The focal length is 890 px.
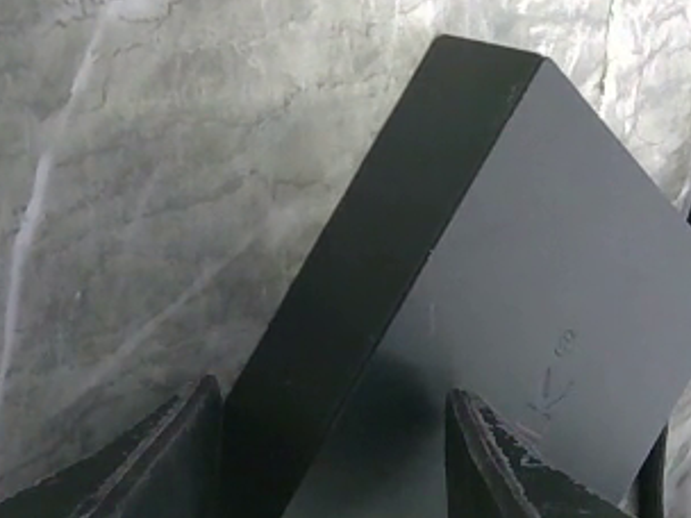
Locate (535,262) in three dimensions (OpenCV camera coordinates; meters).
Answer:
(0.033, 0.001, 0.156)

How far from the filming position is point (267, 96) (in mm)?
141

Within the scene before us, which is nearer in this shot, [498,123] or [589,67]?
[498,123]

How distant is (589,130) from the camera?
15.4 centimetres

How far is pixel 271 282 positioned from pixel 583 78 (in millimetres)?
82

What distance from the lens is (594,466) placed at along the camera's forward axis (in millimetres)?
189

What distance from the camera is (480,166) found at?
0.463 ft

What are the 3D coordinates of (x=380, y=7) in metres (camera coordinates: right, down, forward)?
(0.006, -0.041, 0.149)

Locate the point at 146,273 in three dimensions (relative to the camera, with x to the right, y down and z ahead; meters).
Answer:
(-0.031, 0.002, 0.139)

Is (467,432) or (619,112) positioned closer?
(467,432)

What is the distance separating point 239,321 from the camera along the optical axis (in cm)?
15.2

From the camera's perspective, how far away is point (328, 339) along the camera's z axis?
14.6cm

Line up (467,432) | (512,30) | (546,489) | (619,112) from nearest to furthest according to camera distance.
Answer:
(546,489) → (467,432) → (512,30) → (619,112)

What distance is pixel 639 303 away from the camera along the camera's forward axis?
180 millimetres

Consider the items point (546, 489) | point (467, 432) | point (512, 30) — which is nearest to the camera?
point (546, 489)

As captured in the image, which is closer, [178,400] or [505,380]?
[178,400]

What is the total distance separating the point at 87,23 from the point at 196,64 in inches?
0.69

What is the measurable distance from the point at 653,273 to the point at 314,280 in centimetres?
7.2

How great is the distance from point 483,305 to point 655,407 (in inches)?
2.78

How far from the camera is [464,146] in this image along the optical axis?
145 mm

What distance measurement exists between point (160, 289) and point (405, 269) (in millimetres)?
39

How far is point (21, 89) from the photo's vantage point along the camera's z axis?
11.9 centimetres

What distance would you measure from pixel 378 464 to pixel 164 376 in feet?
0.126
